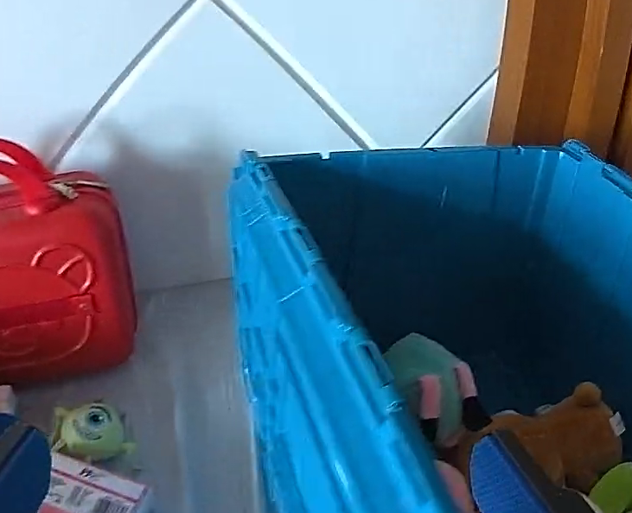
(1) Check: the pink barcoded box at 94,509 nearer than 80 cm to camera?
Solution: Yes
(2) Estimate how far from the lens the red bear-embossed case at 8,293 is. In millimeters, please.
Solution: Its depth is about 468 mm.
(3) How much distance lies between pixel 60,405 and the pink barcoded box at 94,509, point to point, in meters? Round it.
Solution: Estimated: 0.18 m.
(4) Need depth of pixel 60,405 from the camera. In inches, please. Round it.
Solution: It's about 21 in away.
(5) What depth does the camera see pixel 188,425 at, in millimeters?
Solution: Depth: 531 mm.
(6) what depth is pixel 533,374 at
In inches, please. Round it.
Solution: Depth: 24 in.
